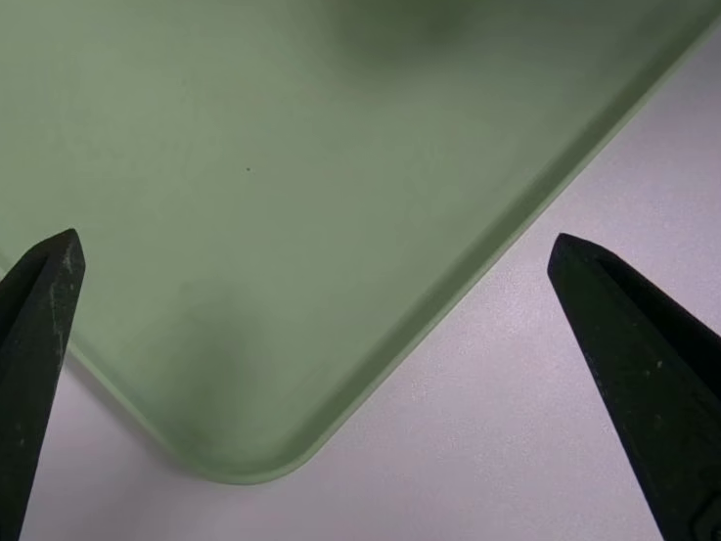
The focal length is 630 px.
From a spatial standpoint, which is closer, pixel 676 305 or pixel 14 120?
pixel 676 305

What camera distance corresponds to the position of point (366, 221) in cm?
23.7

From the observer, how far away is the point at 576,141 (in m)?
0.263

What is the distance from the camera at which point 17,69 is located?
211 millimetres

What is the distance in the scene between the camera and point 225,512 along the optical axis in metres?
0.214

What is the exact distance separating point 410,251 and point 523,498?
0.100m

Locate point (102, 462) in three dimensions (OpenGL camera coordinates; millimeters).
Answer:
(-88, -66, -205)

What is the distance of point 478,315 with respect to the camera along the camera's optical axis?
9.70 inches

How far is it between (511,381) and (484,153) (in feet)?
0.287

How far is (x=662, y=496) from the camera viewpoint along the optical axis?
97 mm

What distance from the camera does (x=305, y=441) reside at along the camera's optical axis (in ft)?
0.715

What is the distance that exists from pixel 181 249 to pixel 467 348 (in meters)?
0.112

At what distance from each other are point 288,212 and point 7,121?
10.5 cm

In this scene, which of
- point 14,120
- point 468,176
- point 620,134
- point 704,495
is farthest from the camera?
point 620,134

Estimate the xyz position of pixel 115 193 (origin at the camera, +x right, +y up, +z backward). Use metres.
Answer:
(-0.087, 0.028, -0.215)

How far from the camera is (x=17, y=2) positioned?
0.703ft

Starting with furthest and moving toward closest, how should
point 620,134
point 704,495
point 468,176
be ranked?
point 620,134 > point 468,176 > point 704,495

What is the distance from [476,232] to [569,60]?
0.083 meters

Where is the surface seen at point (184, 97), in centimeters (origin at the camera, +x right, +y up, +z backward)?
(-6.5, 6.4, -22.6)

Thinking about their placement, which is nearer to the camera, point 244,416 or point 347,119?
point 244,416

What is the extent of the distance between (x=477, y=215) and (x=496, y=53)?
6.7 centimetres

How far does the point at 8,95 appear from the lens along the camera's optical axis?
0.687 feet

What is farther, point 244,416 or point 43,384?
point 244,416
